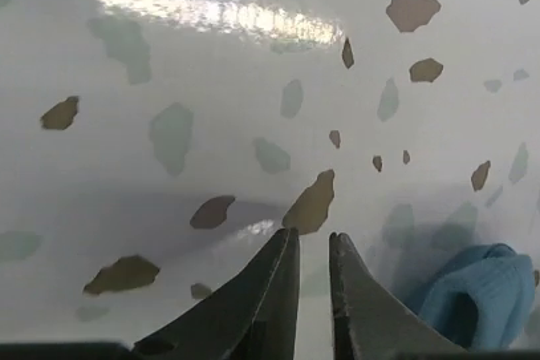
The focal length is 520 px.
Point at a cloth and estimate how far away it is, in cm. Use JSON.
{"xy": [475, 302], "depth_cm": 15.9}
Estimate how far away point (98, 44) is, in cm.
12.5
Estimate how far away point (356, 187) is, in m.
0.174
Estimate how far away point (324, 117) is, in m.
0.161
